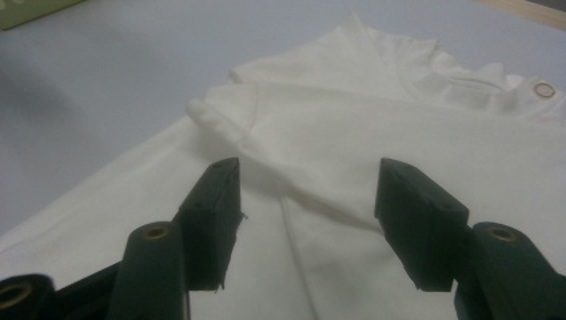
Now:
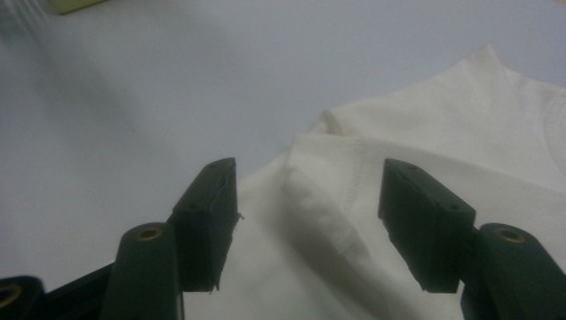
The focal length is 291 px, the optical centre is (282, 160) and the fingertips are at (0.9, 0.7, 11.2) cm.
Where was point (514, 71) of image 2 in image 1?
[375, 29]
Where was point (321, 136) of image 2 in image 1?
[227, 86]
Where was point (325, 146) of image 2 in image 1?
[230, 92]
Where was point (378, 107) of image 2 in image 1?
[271, 63]
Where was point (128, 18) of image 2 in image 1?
[67, 28]
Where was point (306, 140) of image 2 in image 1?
[216, 91]
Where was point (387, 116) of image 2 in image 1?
[279, 68]
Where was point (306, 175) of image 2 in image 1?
[215, 111]
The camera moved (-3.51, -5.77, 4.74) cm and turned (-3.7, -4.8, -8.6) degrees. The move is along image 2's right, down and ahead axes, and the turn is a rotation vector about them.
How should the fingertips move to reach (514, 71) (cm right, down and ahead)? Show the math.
In image 1: (375, 29)
Lens distortion: small
With the camera's turn undone = (375, 29) rotated by (3.7, 4.8, 8.6) degrees = (428, 19)
Parallax in x = 428 - 514 = -86 px
Pixels from centre = 428 - 282 = 146 px
Depth = (focal length * move right - pixels from centre * move ahead) / parallax = (291 * (-3.51) - 146 * 4.74) / (-86) = (-1021.41 - 692.04) / (-86) = -1713.45 / (-86) = 19.9 cm
Right of the camera ≈ 16.0 cm
Down from the camera ≈ -6.2 cm
From the fingertips = (right, down, depth) - fingertips = (16.0, -6.2, 19.9) - (0.9, 0.7, 11.2) = (15.1, -6.9, 8.7) cm
Between the fingers? no
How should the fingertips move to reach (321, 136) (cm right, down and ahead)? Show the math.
In image 1: (227, 86)
Lens distortion: small
With the camera's turn undone = (227, 86) rotated by (3.7, 4.8, 8.6) degrees = (264, 61)
Parallax in y = 61 - 136 = -75 px
Pixels from centre = 61 - 160 = -99 px
Depth = (focal length * move down - pixels from centre * move ahead) / parallax = (291 * (-5.77) - (-99) * 4.74) / (-75) = (-1679.07 - (-469.26)) / (-75) = -1209.81 / (-75) = 16.1 cm
Right of the camera = (x - centre x) * depth / focal length = (321 - 282) * 16.1 / 291 = 2.2 cm
Down from the camera = (y - centre y) * depth / focal length = (136 - 160) * 16.1 / 291 = -1.3 cm
From the fingertips = (right, down, depth) - fingertips = (2.2, -1.3, 16.1) - (0.9, 0.7, 11.2) = (1.3, -2.0, 4.9) cm
Between the fingers? no
